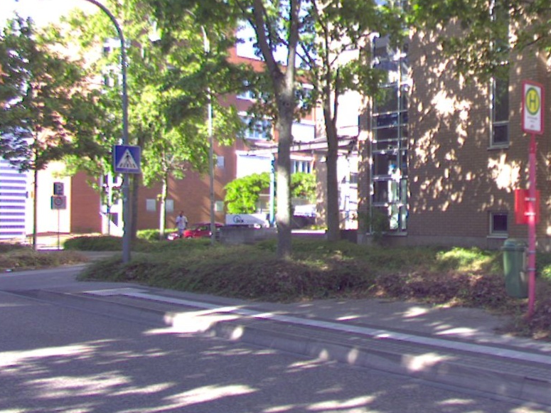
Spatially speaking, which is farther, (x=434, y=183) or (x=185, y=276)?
(x=434, y=183)

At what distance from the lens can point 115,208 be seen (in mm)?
55041

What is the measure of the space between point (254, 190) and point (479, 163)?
133ft

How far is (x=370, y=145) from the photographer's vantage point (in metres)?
24.6

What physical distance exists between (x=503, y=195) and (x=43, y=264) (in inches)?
518

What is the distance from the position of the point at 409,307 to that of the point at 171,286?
5.39 metres

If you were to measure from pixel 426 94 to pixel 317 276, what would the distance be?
38.7 ft

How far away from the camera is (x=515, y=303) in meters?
9.76

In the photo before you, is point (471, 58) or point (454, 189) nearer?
point (471, 58)

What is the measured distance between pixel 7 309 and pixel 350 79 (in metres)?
13.4

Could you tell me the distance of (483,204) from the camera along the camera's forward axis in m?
20.5

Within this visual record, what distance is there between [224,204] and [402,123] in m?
39.6

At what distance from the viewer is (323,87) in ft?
64.7

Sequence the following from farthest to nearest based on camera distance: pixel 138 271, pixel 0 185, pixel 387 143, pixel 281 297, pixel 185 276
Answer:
pixel 0 185, pixel 387 143, pixel 138 271, pixel 185 276, pixel 281 297

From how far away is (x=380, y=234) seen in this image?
2300cm

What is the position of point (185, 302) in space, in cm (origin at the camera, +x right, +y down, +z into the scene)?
(-134, 146, 1158)

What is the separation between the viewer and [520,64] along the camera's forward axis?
19500mm

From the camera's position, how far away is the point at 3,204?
165ft

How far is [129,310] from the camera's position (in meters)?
11.8

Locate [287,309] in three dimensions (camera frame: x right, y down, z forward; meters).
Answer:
(0.21, 1.44, 10.38)

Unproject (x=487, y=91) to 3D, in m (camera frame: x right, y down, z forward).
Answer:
(6.32, -3.36, 20.49)

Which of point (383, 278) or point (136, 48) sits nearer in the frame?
point (383, 278)

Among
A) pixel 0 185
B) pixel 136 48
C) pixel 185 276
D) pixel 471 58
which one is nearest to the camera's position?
pixel 185 276
